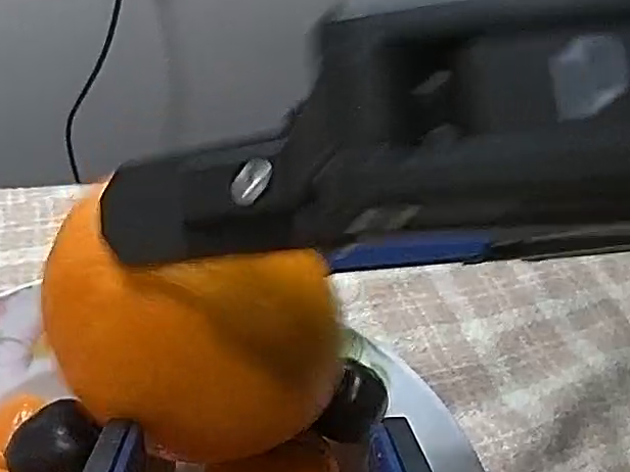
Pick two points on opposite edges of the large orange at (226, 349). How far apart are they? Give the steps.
True size ≈ 6.7 cm
Opposite edges: (42, 296), (335, 381)
Size in the image = √((335 − 42)² + (381 − 296)²) = 305 px
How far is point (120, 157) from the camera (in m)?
0.46
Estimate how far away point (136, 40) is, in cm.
39.7
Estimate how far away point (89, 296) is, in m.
0.12
